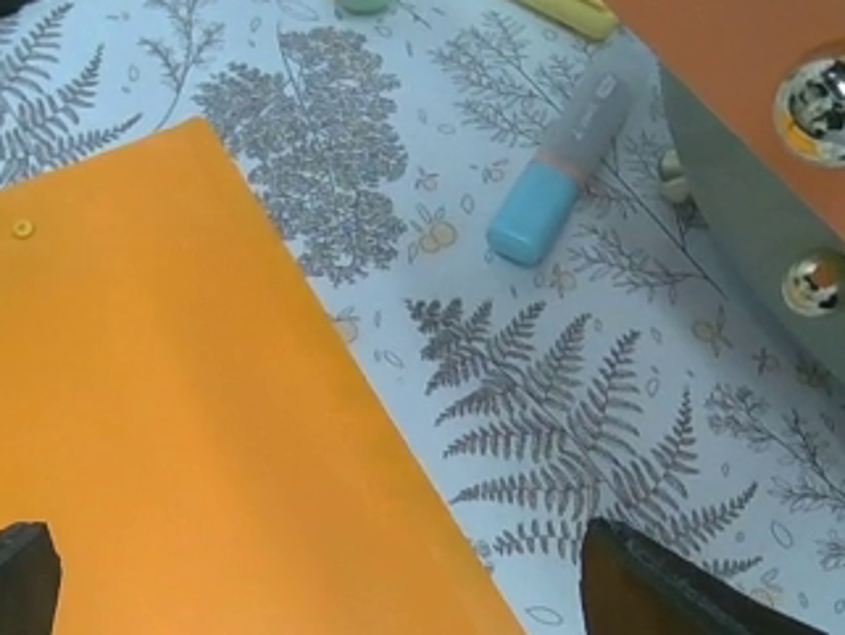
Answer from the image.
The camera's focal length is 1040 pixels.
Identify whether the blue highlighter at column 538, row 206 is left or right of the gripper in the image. Right.
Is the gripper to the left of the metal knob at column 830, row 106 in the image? Yes.
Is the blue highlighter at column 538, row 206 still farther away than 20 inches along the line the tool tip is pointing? No.
